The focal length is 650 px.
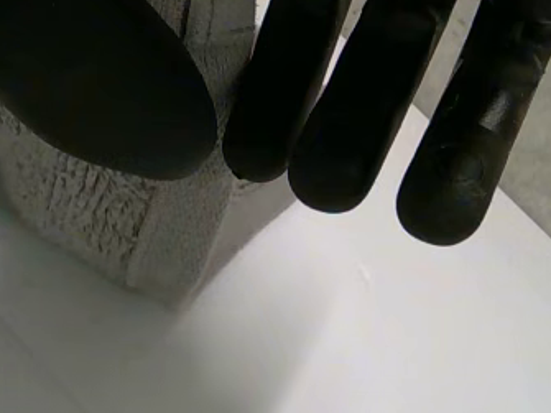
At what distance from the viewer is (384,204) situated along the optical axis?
0.403 m

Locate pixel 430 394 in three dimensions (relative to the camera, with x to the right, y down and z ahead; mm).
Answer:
(67, 81, 282)

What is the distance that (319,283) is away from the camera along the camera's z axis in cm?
28.3

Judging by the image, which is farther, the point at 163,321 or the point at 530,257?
the point at 530,257

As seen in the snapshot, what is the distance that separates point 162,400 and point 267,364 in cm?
5.0

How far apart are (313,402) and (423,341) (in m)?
0.103

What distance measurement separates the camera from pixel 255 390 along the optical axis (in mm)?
211

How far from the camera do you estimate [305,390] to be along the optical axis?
22.8 centimetres

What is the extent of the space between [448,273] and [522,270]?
5.24 inches

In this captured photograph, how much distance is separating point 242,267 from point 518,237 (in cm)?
38.2

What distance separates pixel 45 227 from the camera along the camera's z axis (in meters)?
0.191

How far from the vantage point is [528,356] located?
38.7 cm

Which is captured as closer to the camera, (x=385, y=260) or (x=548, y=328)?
(x=385, y=260)

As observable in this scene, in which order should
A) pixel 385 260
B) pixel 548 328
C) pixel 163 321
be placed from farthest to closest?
pixel 548 328 → pixel 385 260 → pixel 163 321

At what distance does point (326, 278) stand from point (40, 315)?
14.5 cm

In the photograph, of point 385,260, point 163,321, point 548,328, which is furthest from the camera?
point 548,328

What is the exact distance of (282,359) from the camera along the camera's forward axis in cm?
23.0

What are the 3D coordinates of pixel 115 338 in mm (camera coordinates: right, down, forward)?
(-47, 39, 187)

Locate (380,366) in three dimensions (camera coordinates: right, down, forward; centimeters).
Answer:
(4.4, 6.7, 27.1)

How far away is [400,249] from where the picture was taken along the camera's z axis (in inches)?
14.50

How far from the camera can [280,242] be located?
0.933 ft

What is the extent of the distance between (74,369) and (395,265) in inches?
8.40
